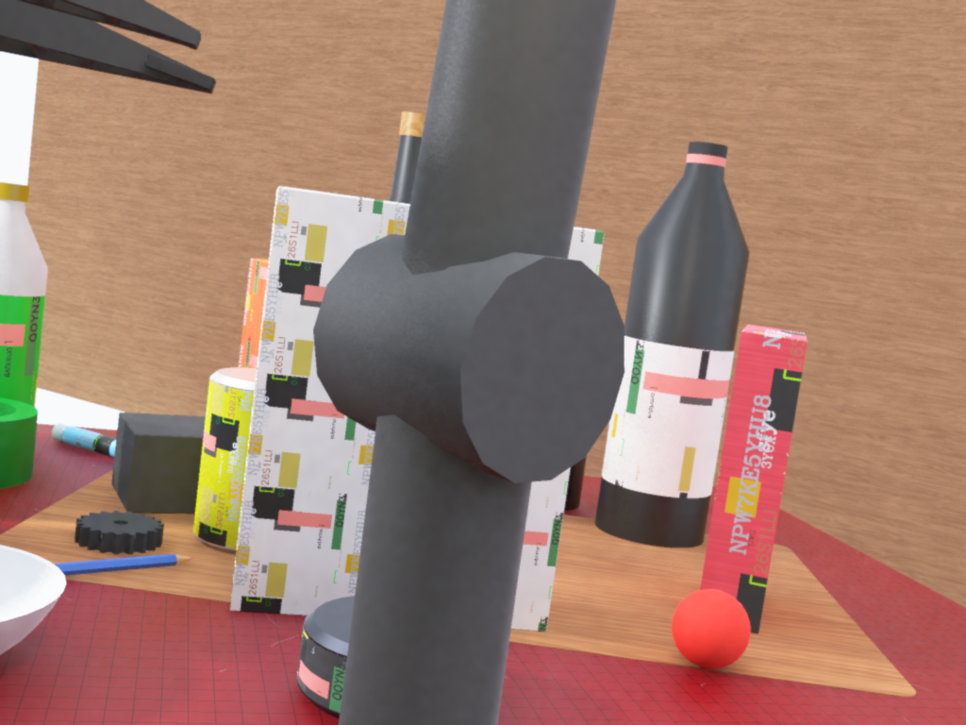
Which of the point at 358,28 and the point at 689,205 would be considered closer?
the point at 689,205

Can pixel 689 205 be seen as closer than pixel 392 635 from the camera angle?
No

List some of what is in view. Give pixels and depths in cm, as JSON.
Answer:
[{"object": "box", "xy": [158, 462], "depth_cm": 78.3}, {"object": "ball", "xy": [710, 629], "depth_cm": 61.3}]

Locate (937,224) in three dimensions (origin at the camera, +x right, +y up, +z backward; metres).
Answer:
(1.440, 0.438, -3.636)

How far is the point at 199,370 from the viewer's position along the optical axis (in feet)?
17.177

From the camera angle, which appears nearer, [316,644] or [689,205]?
[316,644]

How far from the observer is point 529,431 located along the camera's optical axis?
0.337m

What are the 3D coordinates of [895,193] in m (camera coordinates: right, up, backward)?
(1.330, 0.546, -3.696)

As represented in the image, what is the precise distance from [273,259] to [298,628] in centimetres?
19.6

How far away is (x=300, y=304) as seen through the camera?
605 millimetres

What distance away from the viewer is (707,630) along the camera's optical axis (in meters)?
0.614

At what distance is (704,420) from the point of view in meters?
0.879

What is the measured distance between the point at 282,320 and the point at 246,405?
0.392 feet

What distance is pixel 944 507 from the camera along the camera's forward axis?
11.976ft

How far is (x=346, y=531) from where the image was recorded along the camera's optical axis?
0.626m

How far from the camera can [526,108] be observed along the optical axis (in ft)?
1.098

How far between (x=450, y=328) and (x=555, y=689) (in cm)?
31.0

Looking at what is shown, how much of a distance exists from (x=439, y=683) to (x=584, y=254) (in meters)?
0.328
